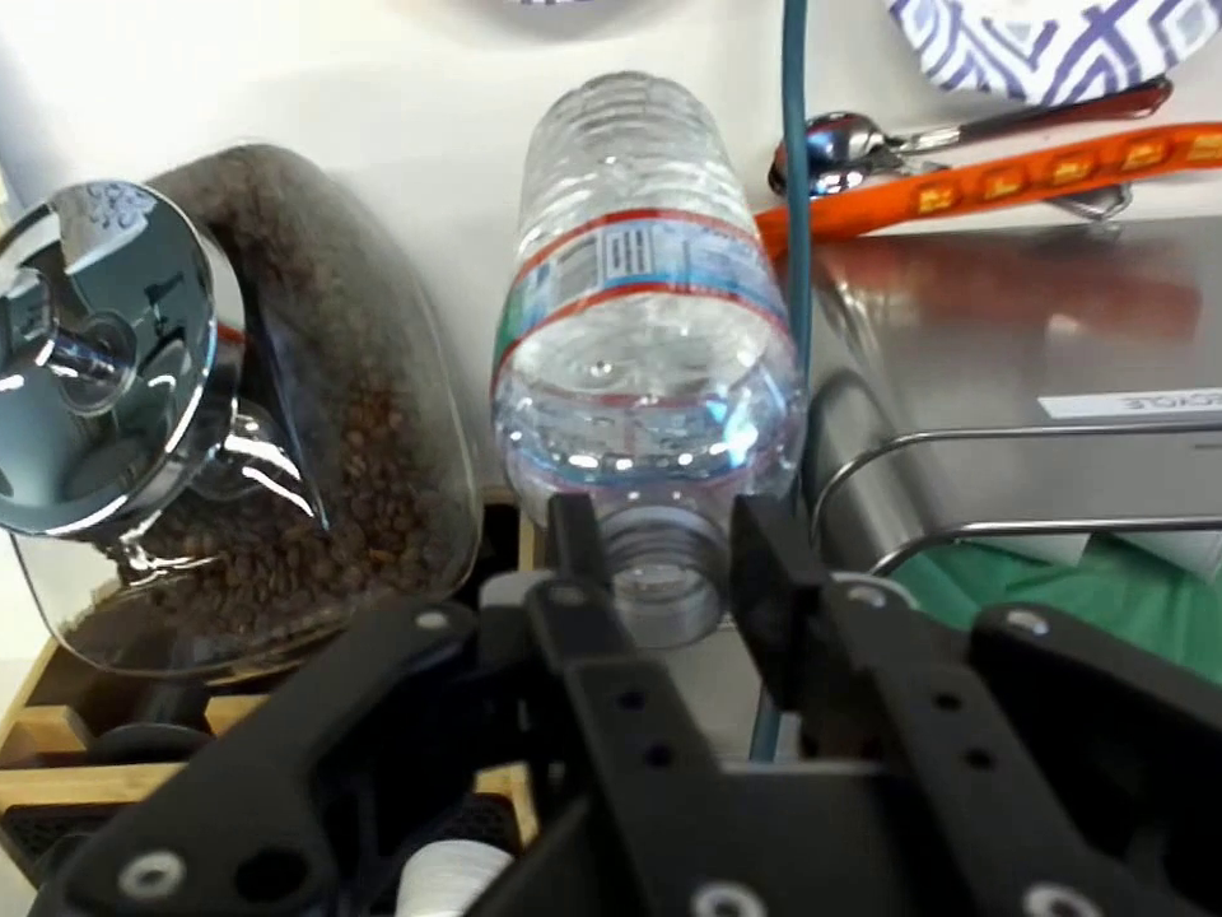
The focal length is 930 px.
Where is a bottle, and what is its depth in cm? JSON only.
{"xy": [649, 377], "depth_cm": 18.1}
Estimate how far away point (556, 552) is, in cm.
14.5
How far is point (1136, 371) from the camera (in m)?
0.331
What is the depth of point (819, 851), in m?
0.085
